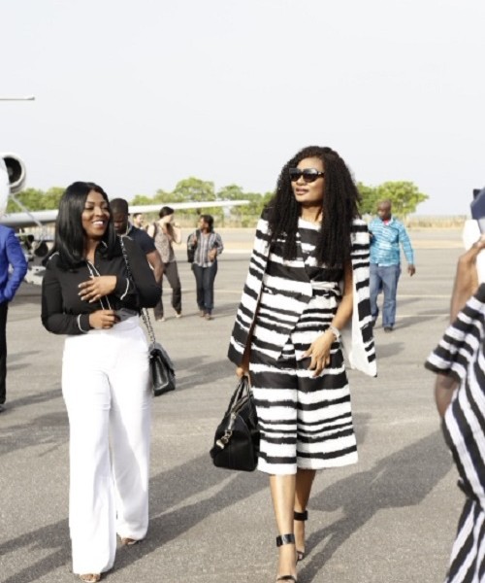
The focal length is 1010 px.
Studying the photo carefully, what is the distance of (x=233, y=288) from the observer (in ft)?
74.4

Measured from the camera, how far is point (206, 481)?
6.20 m

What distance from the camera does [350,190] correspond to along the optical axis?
456cm

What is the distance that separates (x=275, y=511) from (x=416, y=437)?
3026 millimetres

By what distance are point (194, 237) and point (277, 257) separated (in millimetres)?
11915

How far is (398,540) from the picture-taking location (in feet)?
16.5

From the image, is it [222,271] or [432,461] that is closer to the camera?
[432,461]

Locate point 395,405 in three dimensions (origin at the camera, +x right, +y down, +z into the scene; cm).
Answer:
(129, 96, 853)

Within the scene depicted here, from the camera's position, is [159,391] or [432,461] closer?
[159,391]

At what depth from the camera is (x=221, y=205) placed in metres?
36.1

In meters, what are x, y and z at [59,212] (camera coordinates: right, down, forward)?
(-0.86, -0.37, 4.74)

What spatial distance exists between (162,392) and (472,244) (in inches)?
113

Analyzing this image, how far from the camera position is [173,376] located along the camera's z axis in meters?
4.94

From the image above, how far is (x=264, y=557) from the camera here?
15.7 ft

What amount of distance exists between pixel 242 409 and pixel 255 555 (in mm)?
763

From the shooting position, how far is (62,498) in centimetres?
581

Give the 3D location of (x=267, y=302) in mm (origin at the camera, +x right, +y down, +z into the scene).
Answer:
(112, 50, 4551)

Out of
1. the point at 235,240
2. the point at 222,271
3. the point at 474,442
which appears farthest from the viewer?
the point at 235,240

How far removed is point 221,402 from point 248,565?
416 cm

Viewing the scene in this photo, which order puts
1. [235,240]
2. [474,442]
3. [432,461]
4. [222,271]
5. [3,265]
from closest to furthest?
[474,442] < [432,461] < [3,265] < [222,271] < [235,240]

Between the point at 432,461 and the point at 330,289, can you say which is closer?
the point at 330,289

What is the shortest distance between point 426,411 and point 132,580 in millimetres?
4272

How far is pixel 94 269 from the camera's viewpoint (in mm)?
4809
